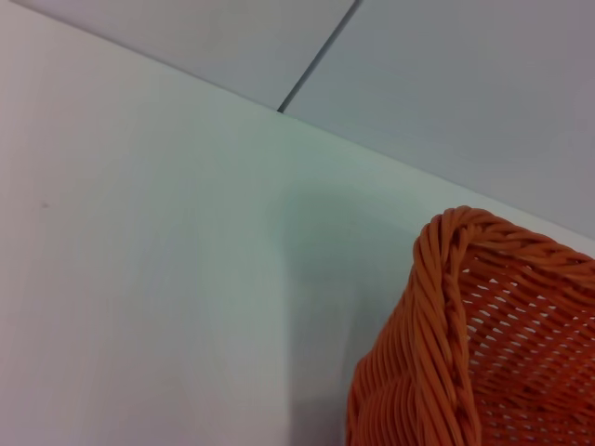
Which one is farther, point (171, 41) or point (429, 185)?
point (429, 185)

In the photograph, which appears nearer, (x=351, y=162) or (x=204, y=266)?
(x=204, y=266)

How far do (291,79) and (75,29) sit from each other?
14.2 cm

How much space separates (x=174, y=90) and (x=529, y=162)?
0.29 meters

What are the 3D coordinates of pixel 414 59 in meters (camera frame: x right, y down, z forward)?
(0.084, -0.114, 0.388)

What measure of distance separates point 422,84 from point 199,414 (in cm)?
27.4

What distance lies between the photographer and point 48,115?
0.32m

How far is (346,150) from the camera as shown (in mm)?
447

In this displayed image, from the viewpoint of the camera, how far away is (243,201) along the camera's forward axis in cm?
35.9

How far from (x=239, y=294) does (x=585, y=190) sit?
34.4 centimetres

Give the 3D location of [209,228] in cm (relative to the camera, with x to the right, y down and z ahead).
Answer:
(-4.8, 0.2, 33.3)

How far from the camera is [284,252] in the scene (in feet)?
1.16

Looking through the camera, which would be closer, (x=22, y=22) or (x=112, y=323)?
(x=112, y=323)

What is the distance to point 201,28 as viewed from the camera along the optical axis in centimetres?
35.8

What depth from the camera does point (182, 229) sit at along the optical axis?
322 mm

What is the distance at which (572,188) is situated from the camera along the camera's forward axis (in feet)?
1.63

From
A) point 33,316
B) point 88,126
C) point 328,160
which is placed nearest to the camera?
point 33,316

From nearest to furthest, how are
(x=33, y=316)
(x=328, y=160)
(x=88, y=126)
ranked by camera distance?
(x=33, y=316), (x=88, y=126), (x=328, y=160)

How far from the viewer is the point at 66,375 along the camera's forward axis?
0.25 meters

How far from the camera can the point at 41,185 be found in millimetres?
292

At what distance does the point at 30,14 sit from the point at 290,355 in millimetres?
257

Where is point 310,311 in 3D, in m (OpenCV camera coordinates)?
(0.012, 0.051, 0.337)

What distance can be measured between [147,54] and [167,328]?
7.64 inches
